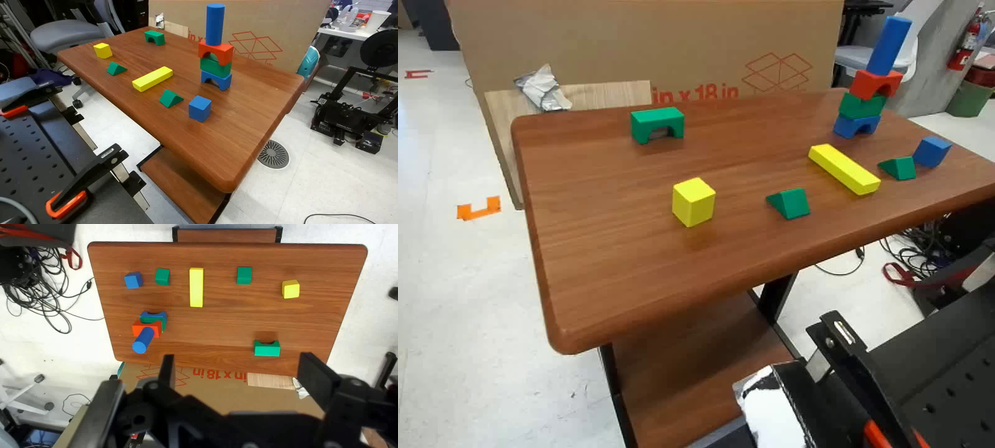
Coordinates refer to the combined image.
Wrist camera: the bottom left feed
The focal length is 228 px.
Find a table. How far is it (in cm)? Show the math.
Pixel: (224, 323)
Endpoints: (97, 287), (347, 308)
Apparent size = √((347 − 97)² + (308 − 287)²) = 251 px
Actual size ≈ 58.8 cm
Depth = focal length × actual size / apparent size = 228 × 58.8 / 251 = 53.4 cm
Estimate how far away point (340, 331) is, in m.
1.309
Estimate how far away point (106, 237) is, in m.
1.218
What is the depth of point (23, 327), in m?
1.647
